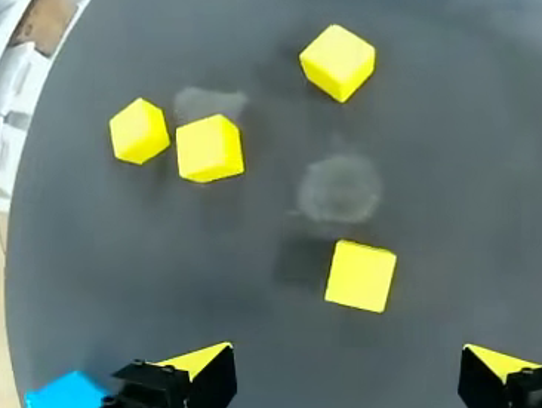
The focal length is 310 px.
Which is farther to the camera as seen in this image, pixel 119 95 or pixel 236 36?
pixel 119 95

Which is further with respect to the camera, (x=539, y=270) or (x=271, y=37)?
(x=271, y=37)

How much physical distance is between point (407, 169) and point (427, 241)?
0.044 m

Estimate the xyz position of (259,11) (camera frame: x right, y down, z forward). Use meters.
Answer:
(-0.017, -0.145, 0.205)

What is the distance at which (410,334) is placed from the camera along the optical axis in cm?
16.2

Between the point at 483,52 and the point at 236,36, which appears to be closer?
the point at 483,52

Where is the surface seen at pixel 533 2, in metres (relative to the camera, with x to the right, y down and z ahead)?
(0.199, -0.183, 0.149)

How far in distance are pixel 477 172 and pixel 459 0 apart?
0.139m

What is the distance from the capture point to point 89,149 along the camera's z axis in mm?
236

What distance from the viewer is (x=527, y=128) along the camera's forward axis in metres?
0.149

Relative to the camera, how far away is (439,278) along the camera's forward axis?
16.0 cm

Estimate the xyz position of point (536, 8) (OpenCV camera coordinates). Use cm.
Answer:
(20.0, -17.6, 14.8)

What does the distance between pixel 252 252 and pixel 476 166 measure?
14.8cm

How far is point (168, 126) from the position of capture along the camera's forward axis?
0.701 ft

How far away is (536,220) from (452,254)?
0.066 m

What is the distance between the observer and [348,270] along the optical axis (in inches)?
5.83

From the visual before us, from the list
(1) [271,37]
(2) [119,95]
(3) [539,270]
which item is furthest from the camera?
(2) [119,95]

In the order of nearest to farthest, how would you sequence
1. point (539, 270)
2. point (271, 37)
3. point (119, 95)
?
1. point (539, 270)
2. point (271, 37)
3. point (119, 95)

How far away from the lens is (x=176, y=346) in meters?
0.201

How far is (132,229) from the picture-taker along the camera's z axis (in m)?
0.216

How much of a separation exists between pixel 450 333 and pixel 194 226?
0.581ft

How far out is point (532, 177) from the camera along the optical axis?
0.147 meters

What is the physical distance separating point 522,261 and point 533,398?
0.451 feet
